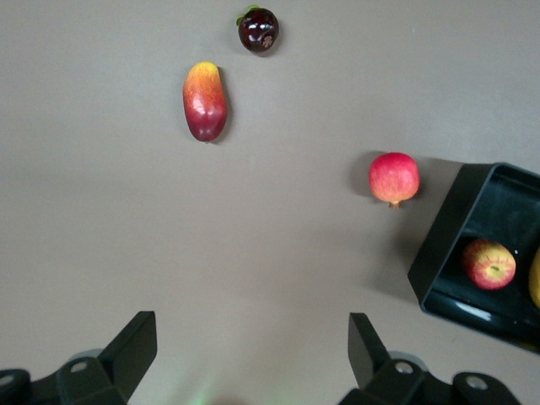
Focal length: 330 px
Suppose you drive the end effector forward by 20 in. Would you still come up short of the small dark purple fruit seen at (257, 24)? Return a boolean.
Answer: False
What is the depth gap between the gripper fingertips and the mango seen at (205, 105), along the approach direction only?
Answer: Looking down the gripper's axis, the fingertips are behind the mango seen at (205, 105) by 13.9 in.
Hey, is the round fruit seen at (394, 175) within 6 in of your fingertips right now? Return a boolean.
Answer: False
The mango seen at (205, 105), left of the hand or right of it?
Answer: To line up with the mango seen at (205, 105), the gripper must shift left.
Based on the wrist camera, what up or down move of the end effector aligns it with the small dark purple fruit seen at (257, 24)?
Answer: In end-effector coordinates, the vertical delta from the gripper's pointing axis to the small dark purple fruit seen at (257, 24) is 11.7 in up.
